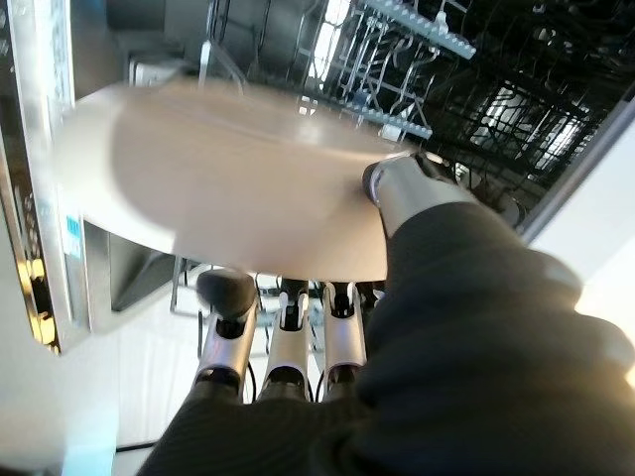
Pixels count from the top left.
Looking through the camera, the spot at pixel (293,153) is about 4.2 inches away.
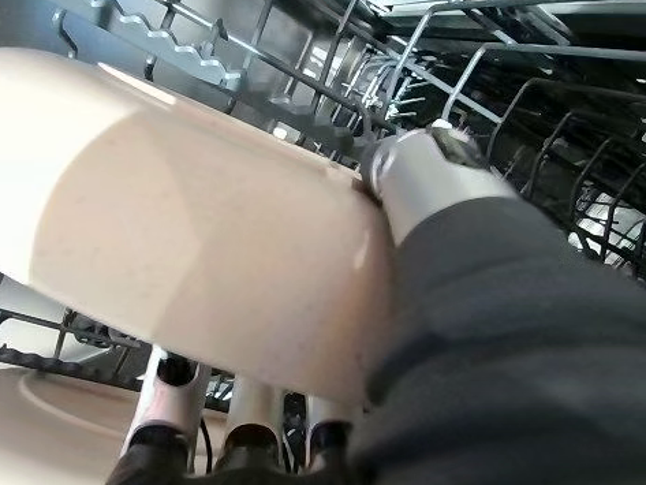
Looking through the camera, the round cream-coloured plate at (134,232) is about 2.9 inches away.
